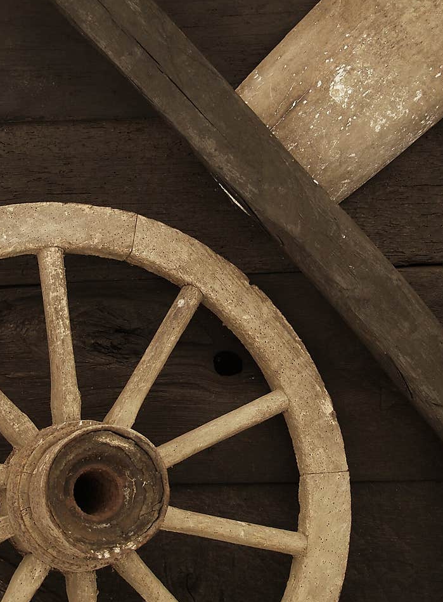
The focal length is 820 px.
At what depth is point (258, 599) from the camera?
6.07 ft

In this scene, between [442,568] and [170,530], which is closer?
[170,530]

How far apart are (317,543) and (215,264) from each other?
1.96ft

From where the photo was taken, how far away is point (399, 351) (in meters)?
1.65

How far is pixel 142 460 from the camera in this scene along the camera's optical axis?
1457mm

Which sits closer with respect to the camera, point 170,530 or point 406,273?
point 170,530

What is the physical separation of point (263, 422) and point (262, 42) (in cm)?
86

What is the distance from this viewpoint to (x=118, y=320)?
1834 millimetres

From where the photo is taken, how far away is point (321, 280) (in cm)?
164

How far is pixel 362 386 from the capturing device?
1885mm

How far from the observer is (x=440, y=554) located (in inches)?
74.6

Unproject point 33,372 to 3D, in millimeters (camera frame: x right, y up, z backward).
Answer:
(-416, -157, -1814)

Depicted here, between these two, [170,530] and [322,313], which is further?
[322,313]

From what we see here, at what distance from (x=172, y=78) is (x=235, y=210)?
1.27 feet

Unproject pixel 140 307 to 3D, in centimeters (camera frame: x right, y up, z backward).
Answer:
(-18, -1, -184)

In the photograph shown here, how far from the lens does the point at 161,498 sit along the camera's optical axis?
1.47m

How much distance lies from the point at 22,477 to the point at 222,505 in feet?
1.74

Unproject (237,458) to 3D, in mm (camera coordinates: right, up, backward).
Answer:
(36, -358, -1859)

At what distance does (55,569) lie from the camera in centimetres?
168

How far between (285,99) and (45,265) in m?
0.62

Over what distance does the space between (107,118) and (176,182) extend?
208 millimetres
